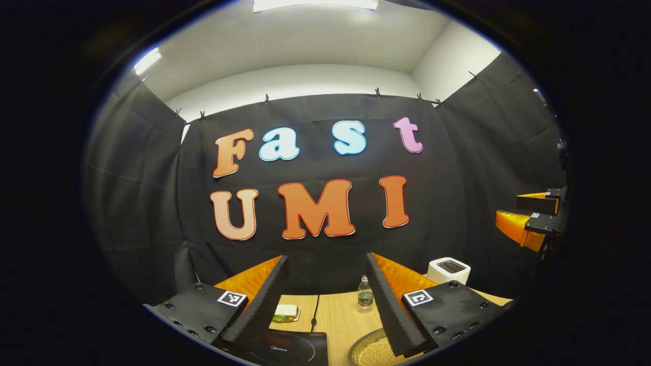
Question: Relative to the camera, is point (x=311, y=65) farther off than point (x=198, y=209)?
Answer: yes

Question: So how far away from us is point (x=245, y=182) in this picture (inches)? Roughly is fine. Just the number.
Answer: 30

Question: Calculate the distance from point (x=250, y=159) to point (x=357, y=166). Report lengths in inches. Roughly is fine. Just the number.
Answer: 23

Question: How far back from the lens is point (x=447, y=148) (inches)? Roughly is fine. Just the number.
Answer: 34

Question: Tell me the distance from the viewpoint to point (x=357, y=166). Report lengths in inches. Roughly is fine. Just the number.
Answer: 31

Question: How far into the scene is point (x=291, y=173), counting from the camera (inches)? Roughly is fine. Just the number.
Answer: 31

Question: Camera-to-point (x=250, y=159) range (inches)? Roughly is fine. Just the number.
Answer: 32

